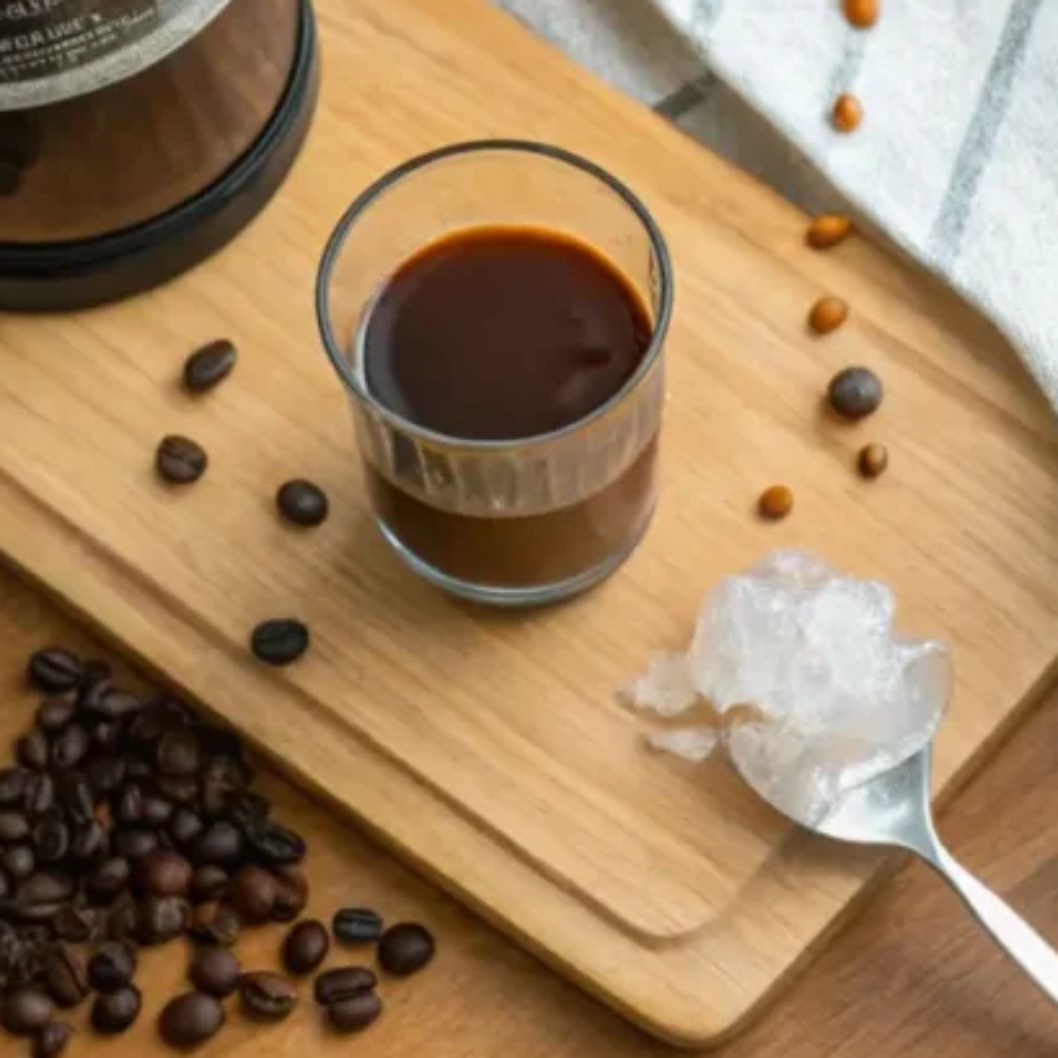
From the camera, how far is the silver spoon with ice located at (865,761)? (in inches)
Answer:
31.3 in
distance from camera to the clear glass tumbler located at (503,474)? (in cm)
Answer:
78.5 cm
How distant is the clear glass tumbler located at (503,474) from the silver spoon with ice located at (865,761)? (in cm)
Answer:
8.4 cm
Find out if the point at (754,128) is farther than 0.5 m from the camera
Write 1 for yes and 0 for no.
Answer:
1
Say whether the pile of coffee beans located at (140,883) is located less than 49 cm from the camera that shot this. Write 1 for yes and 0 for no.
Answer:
0
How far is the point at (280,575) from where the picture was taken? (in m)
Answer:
0.832 m
